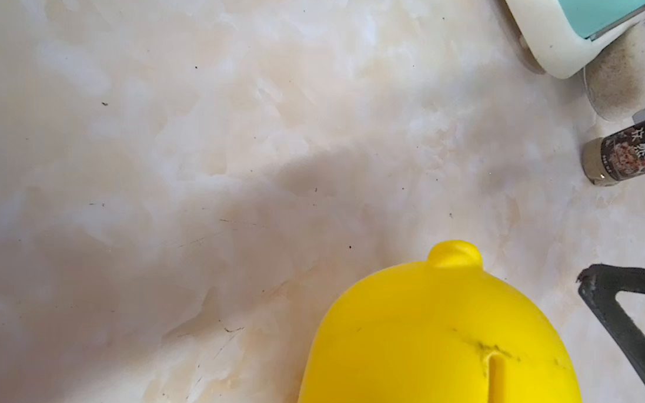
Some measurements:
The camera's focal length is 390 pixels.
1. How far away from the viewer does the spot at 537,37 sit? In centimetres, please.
28.5 cm
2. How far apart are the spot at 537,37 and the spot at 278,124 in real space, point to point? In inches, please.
8.1 in
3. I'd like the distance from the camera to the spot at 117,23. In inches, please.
7.1 in
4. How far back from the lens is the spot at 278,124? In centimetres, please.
20.5 cm
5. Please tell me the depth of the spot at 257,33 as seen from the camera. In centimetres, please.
21.0 cm
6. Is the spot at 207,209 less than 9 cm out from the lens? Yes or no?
no
